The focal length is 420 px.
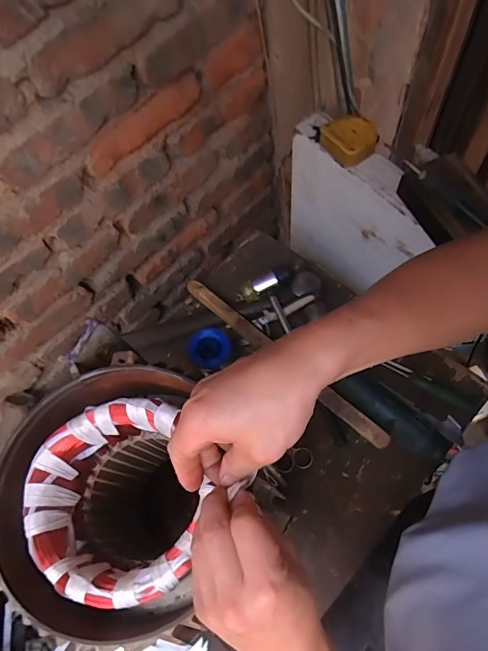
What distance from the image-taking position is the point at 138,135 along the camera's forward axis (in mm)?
730

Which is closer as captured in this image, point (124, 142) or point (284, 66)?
point (124, 142)

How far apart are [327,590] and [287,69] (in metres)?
0.870

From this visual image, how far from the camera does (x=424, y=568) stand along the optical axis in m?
0.360

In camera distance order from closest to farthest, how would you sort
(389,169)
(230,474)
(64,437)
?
(230,474) → (64,437) → (389,169)

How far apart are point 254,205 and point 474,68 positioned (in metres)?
0.492

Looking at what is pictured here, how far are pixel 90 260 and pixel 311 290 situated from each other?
40.3 centimetres

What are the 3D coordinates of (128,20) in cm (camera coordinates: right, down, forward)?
(-14.0, -37.0, 62.0)

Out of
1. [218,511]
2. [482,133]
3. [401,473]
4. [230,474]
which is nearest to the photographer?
[218,511]

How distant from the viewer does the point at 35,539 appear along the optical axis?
327 millimetres

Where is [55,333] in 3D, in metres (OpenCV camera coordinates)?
(-0.355, 0.030, 0.836)

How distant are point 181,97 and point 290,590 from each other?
73.5 cm

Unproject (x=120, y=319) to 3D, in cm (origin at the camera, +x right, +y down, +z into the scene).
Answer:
(-26.3, 0.3, 94.5)

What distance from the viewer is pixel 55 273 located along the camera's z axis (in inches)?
29.76

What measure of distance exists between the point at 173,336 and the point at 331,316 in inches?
17.44

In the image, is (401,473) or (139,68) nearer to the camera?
(401,473)

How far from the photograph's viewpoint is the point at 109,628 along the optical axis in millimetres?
295

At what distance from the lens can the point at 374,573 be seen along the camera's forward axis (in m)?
0.464

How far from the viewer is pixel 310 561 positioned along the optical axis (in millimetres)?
517

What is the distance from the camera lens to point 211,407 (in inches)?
10.18

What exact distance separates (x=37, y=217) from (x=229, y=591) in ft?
2.013

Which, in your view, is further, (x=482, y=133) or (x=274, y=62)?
(x=482, y=133)

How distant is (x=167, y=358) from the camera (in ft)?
2.252
